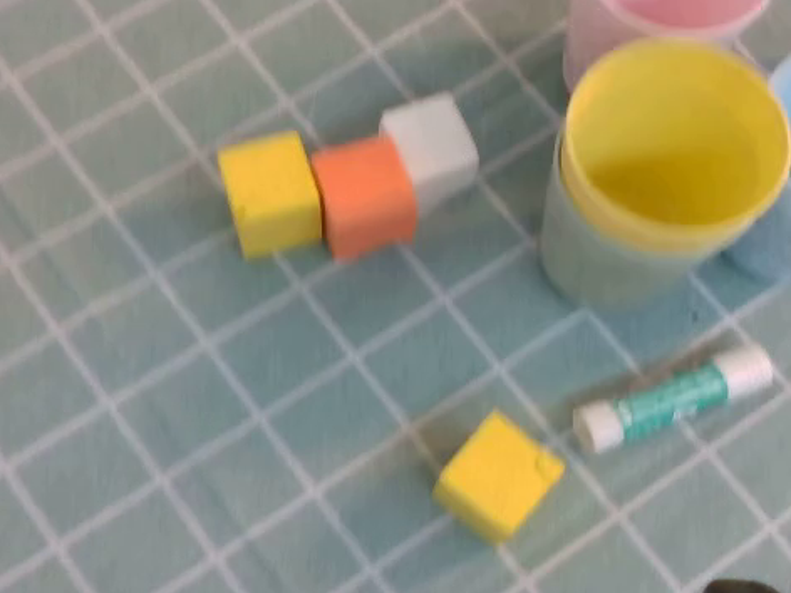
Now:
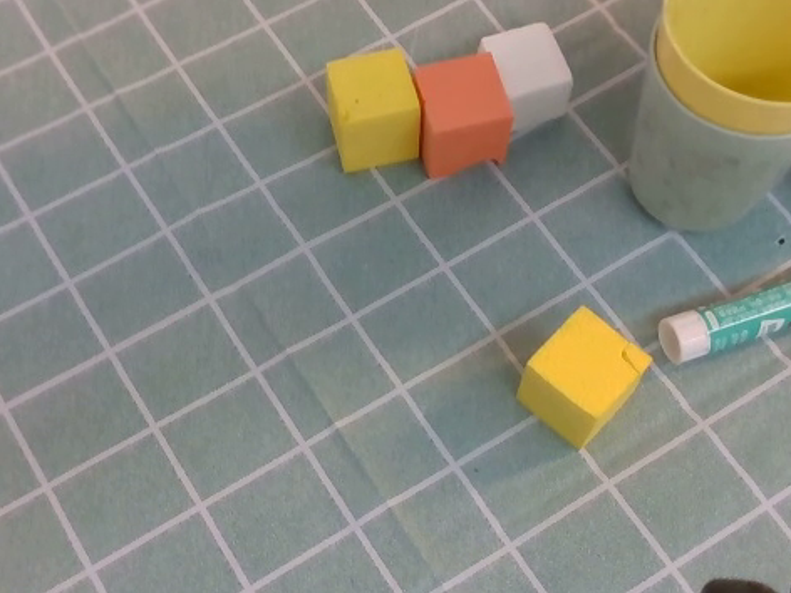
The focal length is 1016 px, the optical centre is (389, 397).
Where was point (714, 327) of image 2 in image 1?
[627, 420]
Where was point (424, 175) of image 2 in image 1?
[330, 255]
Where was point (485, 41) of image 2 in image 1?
[385, 116]
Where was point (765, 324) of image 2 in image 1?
[678, 411]
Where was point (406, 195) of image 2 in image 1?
[311, 279]
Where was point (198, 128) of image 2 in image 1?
[84, 211]
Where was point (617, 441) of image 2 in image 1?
[534, 535]
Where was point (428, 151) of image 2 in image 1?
[331, 235]
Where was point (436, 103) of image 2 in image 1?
[336, 193]
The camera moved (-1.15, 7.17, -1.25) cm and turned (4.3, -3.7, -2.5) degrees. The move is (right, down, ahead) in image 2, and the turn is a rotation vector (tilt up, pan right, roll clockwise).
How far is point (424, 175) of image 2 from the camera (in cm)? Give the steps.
Same point in image 1: (330, 255)
Lens distortion: small
With the camera's turn undone = (330, 255) rotated by (-4.3, 3.7, 2.5) degrees = (400, 331)
Shift in y = 331 - 175 = 156 px
Pixels from centre = 331 - 397 = -66 px
Depth = (focal length * move down - pixels from centre * move ahead) / shift = (1016 * 7.17 - (-66) * (-1.25)) / 156 = (7284.72 - 82.5) / 156 = 7202.22 / 156 = 46.2 cm
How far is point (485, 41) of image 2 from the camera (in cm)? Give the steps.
Same point in image 1: (385, 116)
Lens distortion: small
With the camera's turn undone = (385, 116) rotated by (-4.3, 3.7, 2.5) degrees = (461, 198)
Shift in y = 198 - 41 = 157 px
Pixels from centre = 198 - 397 = -199 px
Depth = (focal length * move down - pixels from centre * move ahead) / shift = (1016 * 7.17 - (-199) * (-1.25)) / 157 = (7284.72 - 248.75) / 157 = 7035.97 / 157 = 44.8 cm
